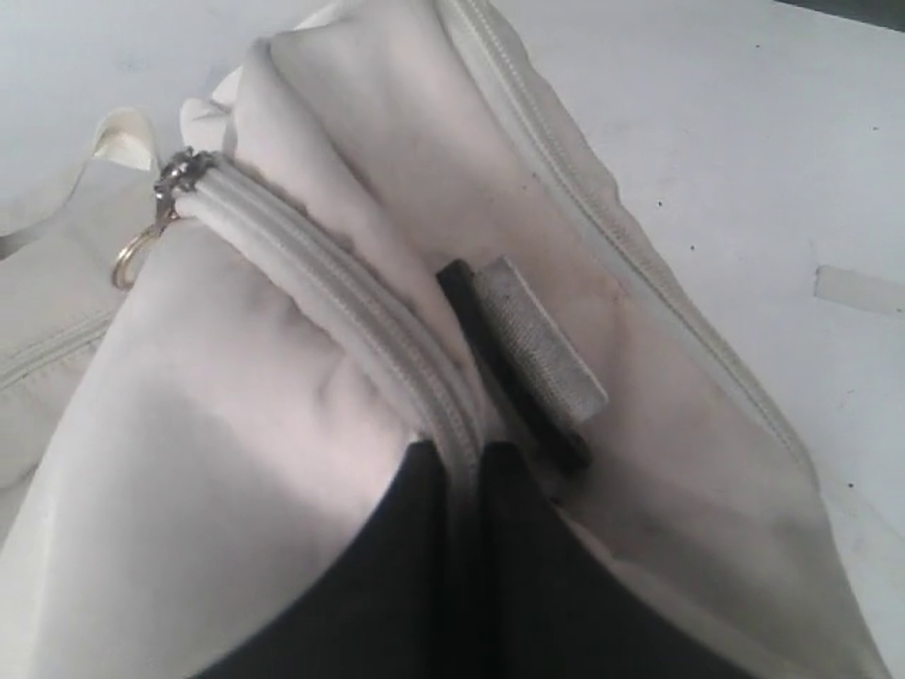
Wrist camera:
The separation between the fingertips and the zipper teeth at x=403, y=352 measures 2.6 cm.
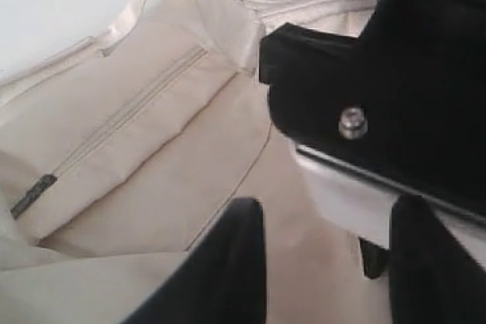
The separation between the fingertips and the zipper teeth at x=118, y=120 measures 38.8 cm.
